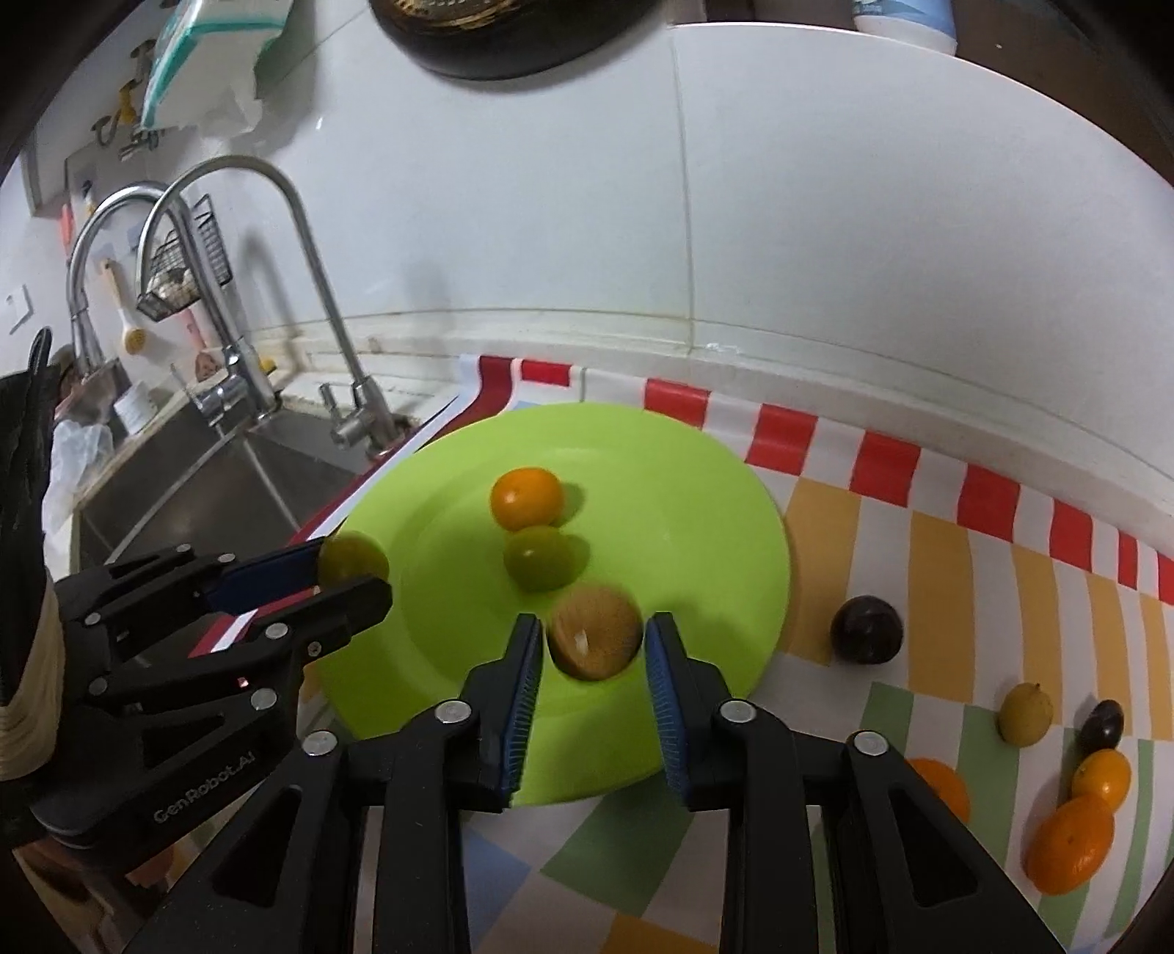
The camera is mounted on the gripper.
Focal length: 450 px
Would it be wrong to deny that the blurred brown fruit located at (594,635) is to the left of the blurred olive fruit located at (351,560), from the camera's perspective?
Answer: no
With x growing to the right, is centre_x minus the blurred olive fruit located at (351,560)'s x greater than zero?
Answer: yes
